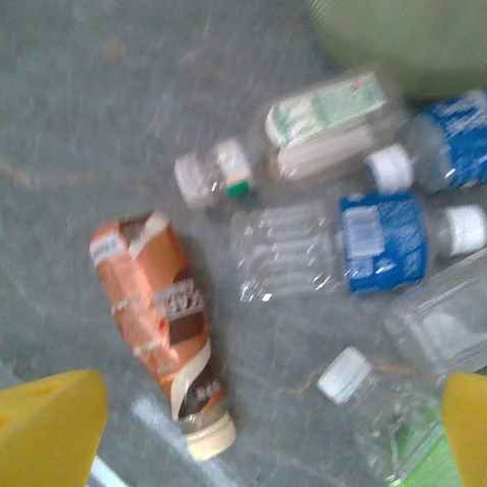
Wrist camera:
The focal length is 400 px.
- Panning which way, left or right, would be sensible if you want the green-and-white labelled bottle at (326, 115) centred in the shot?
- Right.
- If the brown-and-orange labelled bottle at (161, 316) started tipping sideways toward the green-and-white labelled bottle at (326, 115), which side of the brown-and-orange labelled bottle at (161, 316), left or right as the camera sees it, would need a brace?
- Right.
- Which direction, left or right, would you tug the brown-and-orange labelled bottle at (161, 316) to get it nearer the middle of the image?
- Right.
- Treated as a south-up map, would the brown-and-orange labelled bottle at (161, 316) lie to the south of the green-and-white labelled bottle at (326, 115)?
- No.
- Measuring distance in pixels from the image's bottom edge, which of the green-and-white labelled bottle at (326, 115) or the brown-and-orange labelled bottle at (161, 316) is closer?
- The brown-and-orange labelled bottle.
